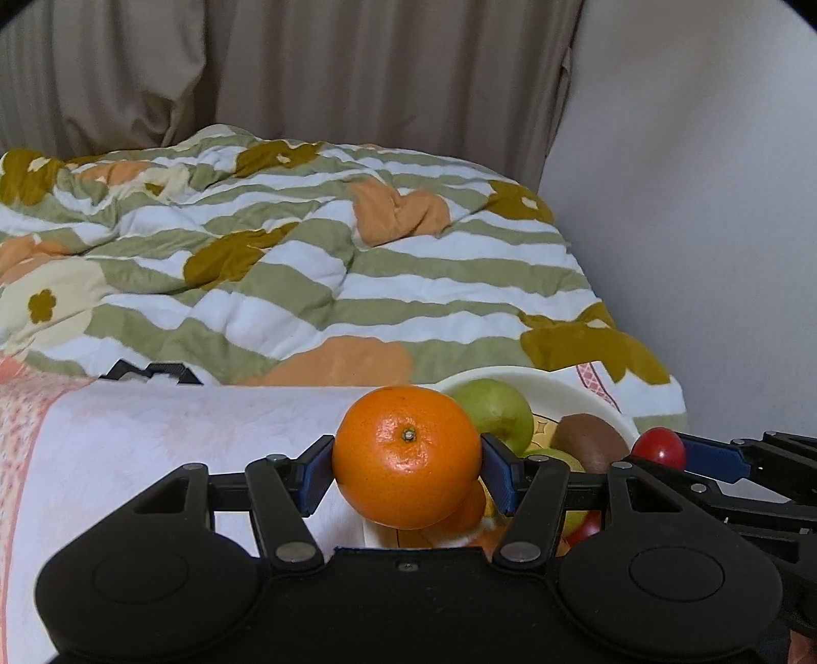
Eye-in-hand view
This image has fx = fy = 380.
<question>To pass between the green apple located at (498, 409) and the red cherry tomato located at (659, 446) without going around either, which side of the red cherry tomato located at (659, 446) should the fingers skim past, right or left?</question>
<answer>Left.</answer>
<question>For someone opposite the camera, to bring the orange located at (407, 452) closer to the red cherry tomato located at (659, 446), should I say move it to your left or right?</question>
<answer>Left.</answer>
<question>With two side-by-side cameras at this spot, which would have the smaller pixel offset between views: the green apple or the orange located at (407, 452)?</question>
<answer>The green apple.</answer>
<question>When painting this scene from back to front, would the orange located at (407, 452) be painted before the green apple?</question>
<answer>No.</answer>
